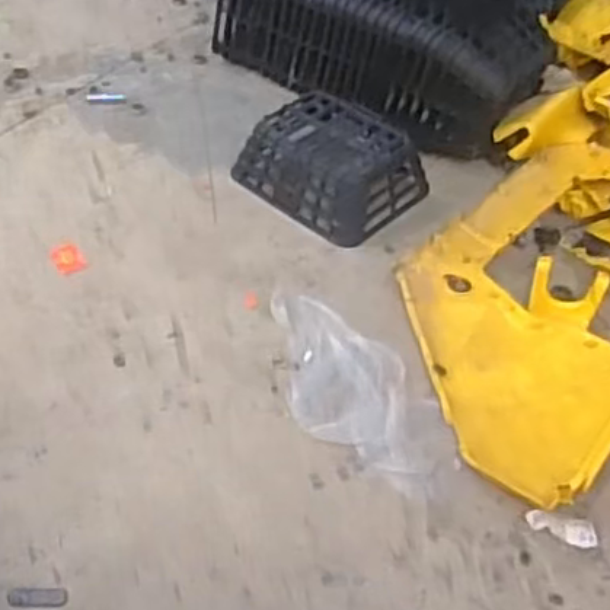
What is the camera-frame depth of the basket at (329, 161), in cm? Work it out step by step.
Edge pixels: (260, 121), (407, 213)
True span across the line of sight ≈ 32.4 cm
Span in pixels = √((407 − 260)² + (213 − 121)²) = 173 px
Focal length ≈ 910 px
Distance from the camera = focal length × true span / span in pixels = 910 × 32.4 / 173 = 170.4 cm
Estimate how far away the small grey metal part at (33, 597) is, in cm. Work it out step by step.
Edge pixels: (6, 598), (68, 598)
True span across the line of sight ≈ 7.4 cm
Span in pixels = 68 − 6 = 62 px
Distance from the camera = focal length × true span / span in pixels = 910 × 7.4 / 62 = 108.6 cm
